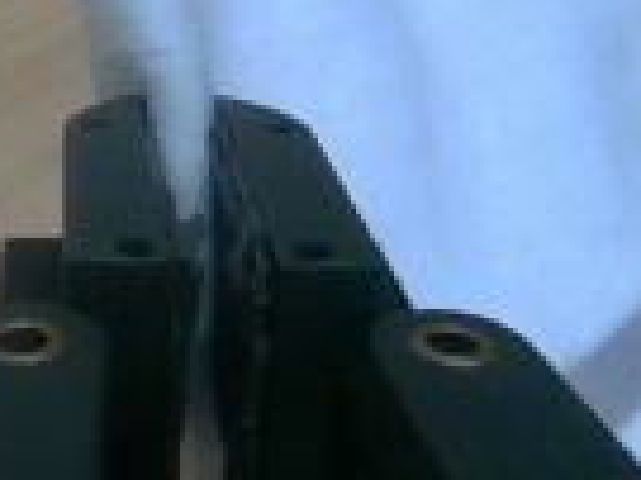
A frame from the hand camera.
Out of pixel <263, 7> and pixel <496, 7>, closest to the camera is pixel <263, 7>.
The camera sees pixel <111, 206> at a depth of 8.9 cm.
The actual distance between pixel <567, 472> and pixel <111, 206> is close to 4.3 cm.
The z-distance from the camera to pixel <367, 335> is 8.0 cm.
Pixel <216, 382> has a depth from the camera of 9.7 cm.
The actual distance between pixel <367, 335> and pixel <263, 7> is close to 6.5 cm.
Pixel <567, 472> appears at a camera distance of 6.7 cm.
